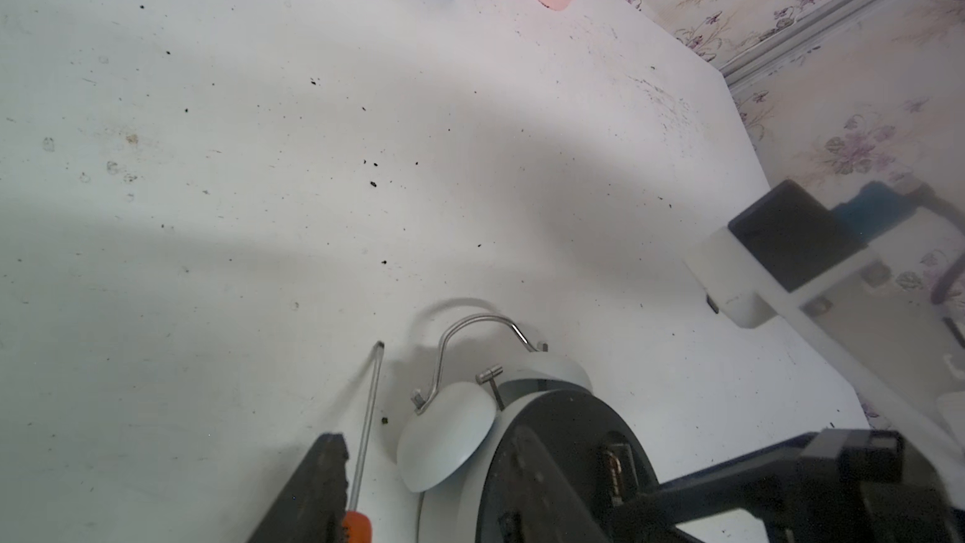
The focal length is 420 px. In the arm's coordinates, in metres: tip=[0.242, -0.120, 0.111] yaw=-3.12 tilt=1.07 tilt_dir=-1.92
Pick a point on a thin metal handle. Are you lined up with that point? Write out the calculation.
Thin metal handle: pixel (480, 317)
Spot straight below the gripper: (290, 449)
Error right in the picture ≈ 0.102 m
Error up in the picture ≈ 0.065 m
Picture right, in the arm's axes = (cos(yaw), sin(yaw)) = (cos(-3.12), sin(-3.12)) = (-1.000, -0.022)
Picture up, in the arm's axes = (-sin(yaw), cos(yaw)) = (0.022, -1.000)
Move = error right × picture right + error up × picture up = 0.102 × (-1.000, -0.022) + 0.065 × (0.022, -1.000) = (-0.101, -0.067) m
New position = tip + move = (0.242, -0.120) + (-0.101, -0.067) = (0.141, -0.187) m
Distance to move = √((-0.101)² + (-0.067)²) = 0.121 m
Lined up (within 0.02 m)? 0.121 ≥ 0.02, so no
